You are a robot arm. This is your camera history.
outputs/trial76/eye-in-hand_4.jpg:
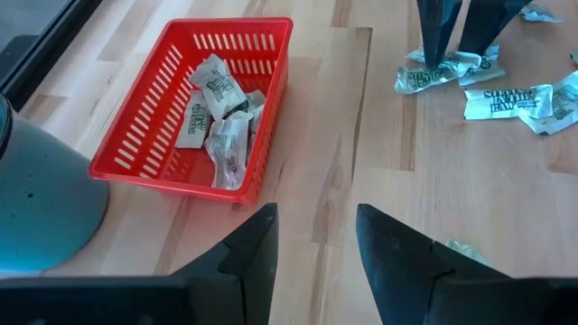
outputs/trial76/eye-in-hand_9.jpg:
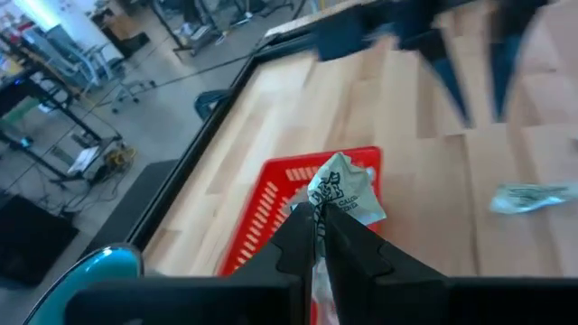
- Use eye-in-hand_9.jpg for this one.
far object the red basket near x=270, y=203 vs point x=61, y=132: point x=61, y=132
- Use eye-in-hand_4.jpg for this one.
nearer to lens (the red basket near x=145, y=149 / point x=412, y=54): red basket near x=145, y=149
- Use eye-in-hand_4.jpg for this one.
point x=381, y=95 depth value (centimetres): 25.1
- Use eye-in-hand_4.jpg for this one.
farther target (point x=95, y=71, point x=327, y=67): point x=95, y=71
